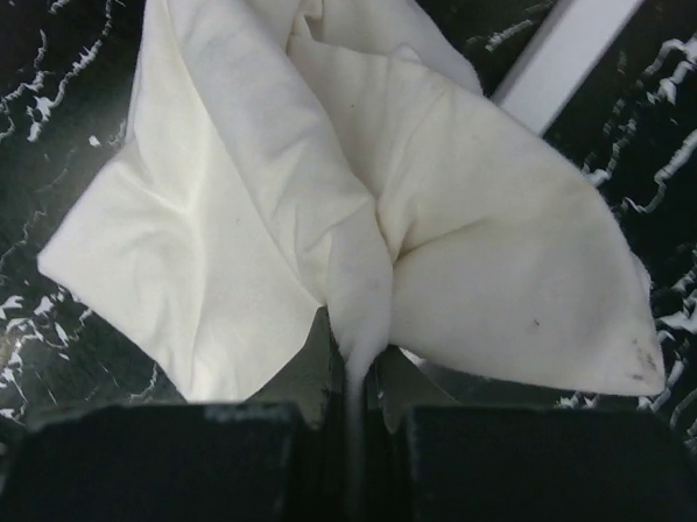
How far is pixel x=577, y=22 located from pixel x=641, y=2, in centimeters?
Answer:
around 5.3 cm
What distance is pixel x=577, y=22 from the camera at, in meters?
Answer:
around 0.228 m
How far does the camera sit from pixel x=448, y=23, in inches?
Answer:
around 9.7 in
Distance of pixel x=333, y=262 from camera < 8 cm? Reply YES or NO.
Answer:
NO
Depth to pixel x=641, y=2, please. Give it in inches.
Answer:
around 9.7 in
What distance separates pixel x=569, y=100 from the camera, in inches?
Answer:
around 10.2 in
